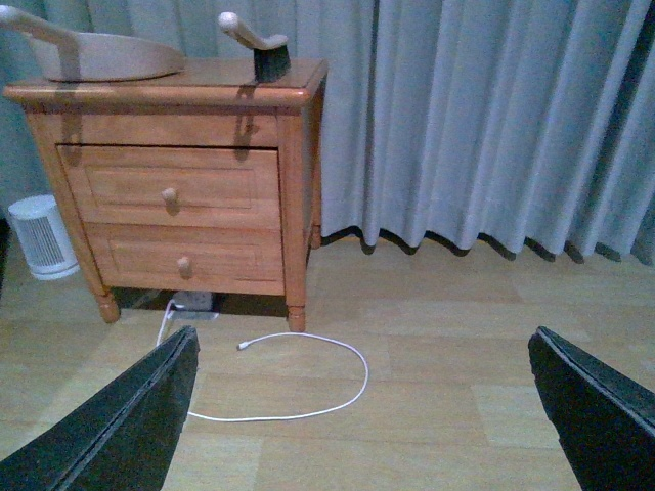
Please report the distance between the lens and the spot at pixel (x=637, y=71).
0.848 m

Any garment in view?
no

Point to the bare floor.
(x=430, y=337)

